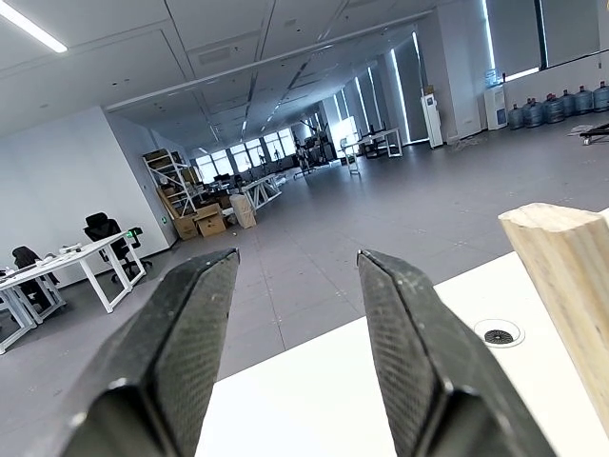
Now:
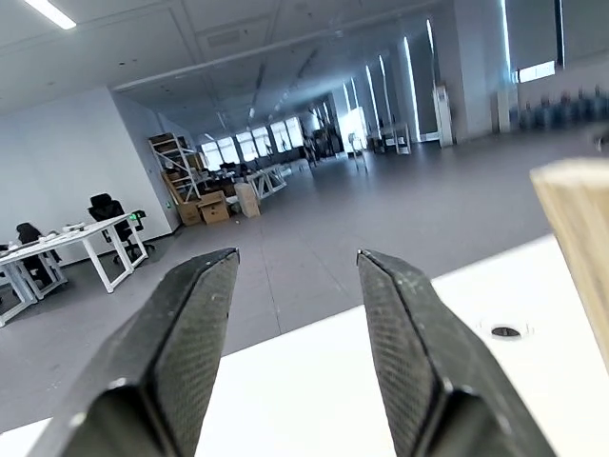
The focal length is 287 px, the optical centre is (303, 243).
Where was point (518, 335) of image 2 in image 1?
[510, 340]
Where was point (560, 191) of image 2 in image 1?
[523, 231]
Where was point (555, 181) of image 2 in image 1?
[517, 222]
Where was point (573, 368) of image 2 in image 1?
[564, 375]
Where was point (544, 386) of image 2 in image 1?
[537, 393]
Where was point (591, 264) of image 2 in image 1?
[555, 294]
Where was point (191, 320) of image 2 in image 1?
on the gripper
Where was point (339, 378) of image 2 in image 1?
[341, 394]
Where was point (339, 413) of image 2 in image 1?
[342, 430]
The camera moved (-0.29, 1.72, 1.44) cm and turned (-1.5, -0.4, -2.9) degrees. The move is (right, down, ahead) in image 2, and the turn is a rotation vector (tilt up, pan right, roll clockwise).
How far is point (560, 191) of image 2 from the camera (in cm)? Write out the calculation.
In image 1: (523, 231)
Lens distortion: small
With the camera's turn undone = (523, 231) rotated by (1.5, 0.4, 2.9) degrees = (527, 235)
Disparity in y = 235 - 191 = 44 px
Pixels from centre = 235 - 243 = -8 px
Depth = (focal length * move down - pixels from centre * move ahead) / disparity = (287 * 1.72 - (-8) * 1.44) / 44 = (493.64 - (-11.52)) / 44 = 505.16 / 44 = 11.5 cm
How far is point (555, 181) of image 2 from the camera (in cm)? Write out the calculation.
In image 1: (517, 222)
Lens distortion: small
With the camera's turn undone = (517, 222) rotated by (1.5, 0.4, 2.9) degrees = (522, 225)
Disparity in y = 225 - 181 = 44 px
Pixels from centre = 225 - 243 = -18 px
Depth = (focal length * move down - pixels from centre * move ahead) / disparity = (287 * 1.72 - (-18) * 1.44) / 44 = (493.64 - (-25.92)) / 44 = 519.56 / 44 = 11.8 cm
